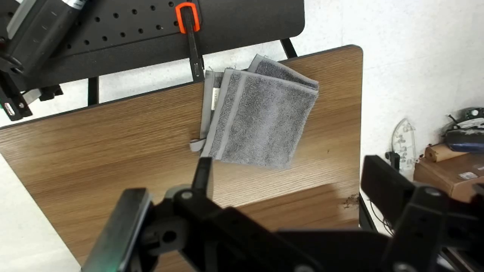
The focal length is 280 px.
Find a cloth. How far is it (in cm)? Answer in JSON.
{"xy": [264, 121], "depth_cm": 46.2}
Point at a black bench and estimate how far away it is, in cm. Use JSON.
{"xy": [249, 19], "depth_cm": 41.4}
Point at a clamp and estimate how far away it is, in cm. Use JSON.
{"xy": [193, 49], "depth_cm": 38.7}
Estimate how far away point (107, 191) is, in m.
0.523
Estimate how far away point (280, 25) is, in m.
0.426
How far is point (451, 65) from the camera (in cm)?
122.5
